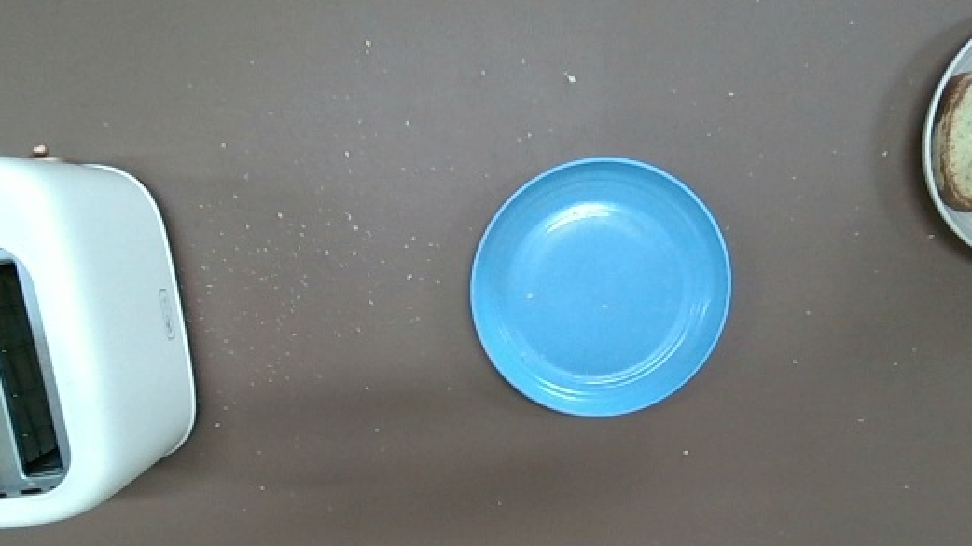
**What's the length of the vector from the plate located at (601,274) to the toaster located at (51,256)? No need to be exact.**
Approximately 379 mm.

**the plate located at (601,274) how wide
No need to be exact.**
Approximately 198 mm.

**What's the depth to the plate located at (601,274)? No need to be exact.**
Approximately 565 mm.

